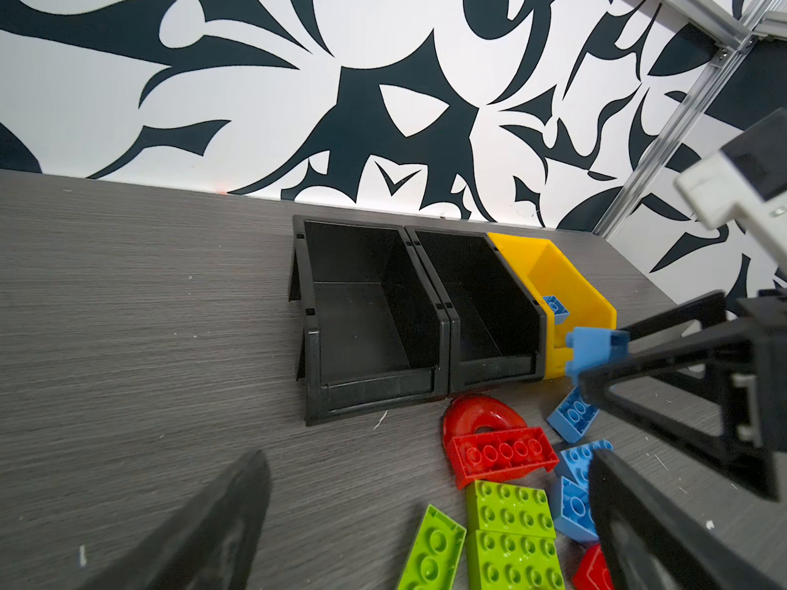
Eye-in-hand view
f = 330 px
Is the yellow bin at pixel column 542, row 267 closest to the right or left edge of the photo?
Right.

If this picture were rotated 90 degrees counterclockwise, which of the blue lego at pixel column 571, row 515 or the blue brick at pixel column 571, row 419 would be further left?
The blue brick.

Seen from the wrist camera, if the gripper carried a box over to the blue brick at pixel column 571, row 419, which way would the gripper move, left or right?
Right.

